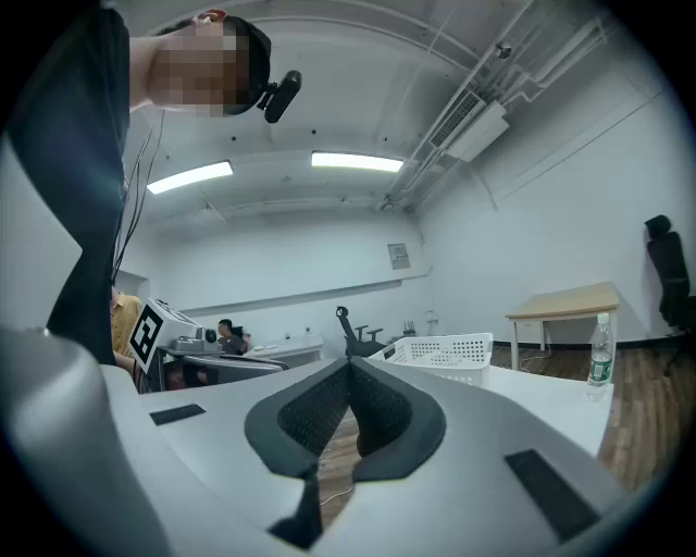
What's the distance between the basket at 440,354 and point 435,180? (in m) I get 3.36 m.
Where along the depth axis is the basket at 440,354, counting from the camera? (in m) Roughly 0.55 m from the viewpoint.
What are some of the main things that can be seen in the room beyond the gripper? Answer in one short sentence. There are people, office chairs, desks, a white basket, a plastic bottle and ceiling lights.
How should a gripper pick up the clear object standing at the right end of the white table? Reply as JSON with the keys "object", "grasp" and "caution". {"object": "plastic bottle", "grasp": "close the jaws around the sides of its body and keep it upright", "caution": "squeeze gently, as thin plastic can crumple, and avoid tipping it"}
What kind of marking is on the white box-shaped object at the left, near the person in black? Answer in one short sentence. It has a black and white square marker pattern, like a fiducial tag.
